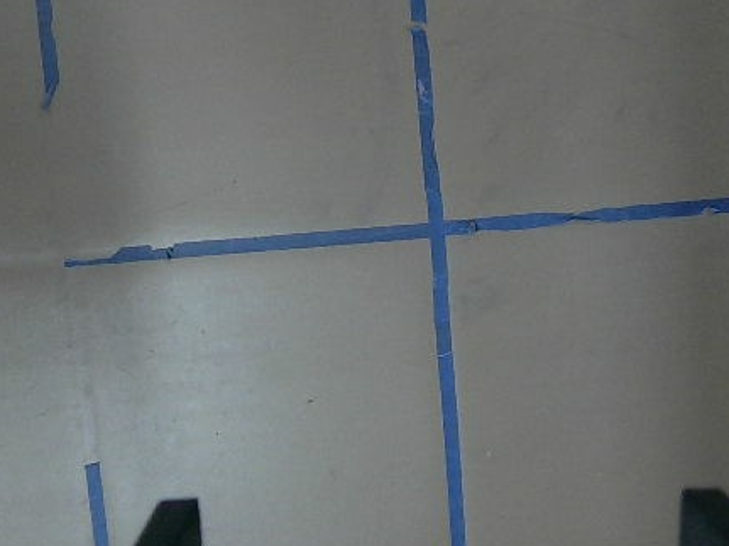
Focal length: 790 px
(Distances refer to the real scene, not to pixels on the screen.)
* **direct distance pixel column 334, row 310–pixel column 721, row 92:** 11.5 in.
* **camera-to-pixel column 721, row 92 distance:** 19.8 in.
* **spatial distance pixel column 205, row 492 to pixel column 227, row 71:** 11.4 in.
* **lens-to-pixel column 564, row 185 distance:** 20.4 in.
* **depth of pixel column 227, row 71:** 20.3 in.
